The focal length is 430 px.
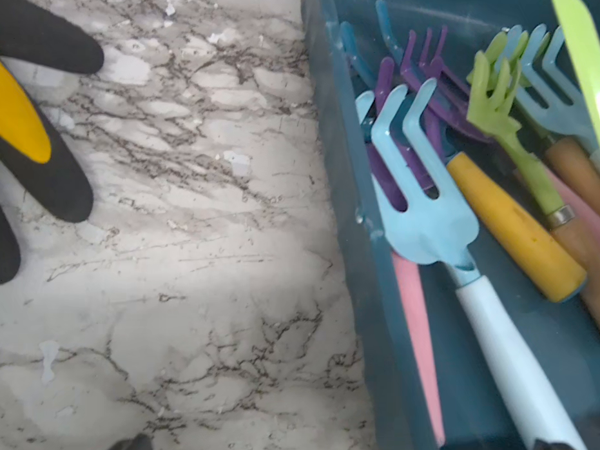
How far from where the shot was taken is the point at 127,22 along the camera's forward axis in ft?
0.878

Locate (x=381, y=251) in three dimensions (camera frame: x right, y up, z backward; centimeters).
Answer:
(3.0, -0.9, -15.8)

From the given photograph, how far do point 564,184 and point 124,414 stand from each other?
1.004 ft

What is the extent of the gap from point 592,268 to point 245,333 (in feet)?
0.676

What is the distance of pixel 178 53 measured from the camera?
10.53 inches

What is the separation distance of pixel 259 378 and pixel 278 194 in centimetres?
9.2

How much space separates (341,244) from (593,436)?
16.8cm

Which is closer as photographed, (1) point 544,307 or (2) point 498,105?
(1) point 544,307

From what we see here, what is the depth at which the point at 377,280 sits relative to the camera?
152 millimetres

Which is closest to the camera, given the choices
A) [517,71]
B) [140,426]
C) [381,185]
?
[140,426]

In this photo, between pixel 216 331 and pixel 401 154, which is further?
pixel 401 154

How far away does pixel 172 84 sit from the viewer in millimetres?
256

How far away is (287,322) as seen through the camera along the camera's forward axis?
0.213 metres

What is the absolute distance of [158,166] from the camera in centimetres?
23.2

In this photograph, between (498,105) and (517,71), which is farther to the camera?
(517,71)

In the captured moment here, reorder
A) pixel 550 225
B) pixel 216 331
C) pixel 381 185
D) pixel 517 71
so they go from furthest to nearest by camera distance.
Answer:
pixel 517 71, pixel 550 225, pixel 381 185, pixel 216 331

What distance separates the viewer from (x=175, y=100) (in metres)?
0.252

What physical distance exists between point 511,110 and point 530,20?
97 mm

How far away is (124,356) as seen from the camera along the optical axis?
0.189 metres

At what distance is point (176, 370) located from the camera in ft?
0.630

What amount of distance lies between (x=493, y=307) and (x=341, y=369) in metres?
0.081

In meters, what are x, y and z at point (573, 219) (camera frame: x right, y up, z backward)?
(0.171, 0.003, -0.256)

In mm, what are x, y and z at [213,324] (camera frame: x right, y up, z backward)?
(-38, -42, -204)
